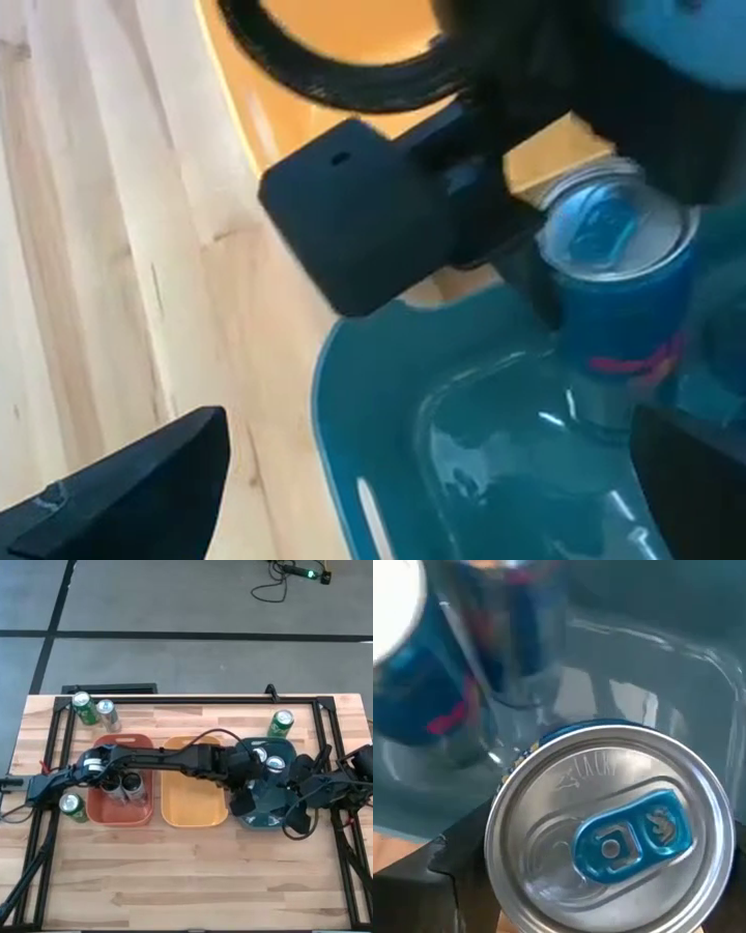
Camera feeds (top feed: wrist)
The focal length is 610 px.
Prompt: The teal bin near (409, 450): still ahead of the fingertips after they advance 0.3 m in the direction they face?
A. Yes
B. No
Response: B

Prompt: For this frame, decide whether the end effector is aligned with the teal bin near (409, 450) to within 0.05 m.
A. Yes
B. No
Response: B

